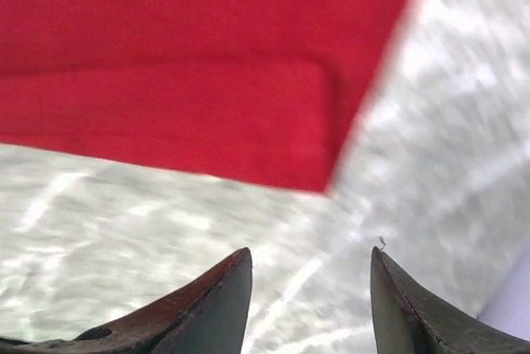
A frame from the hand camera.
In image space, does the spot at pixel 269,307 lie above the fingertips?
No.
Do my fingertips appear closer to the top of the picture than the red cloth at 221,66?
No.
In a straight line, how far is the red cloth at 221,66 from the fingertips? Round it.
Approximately 10 cm.
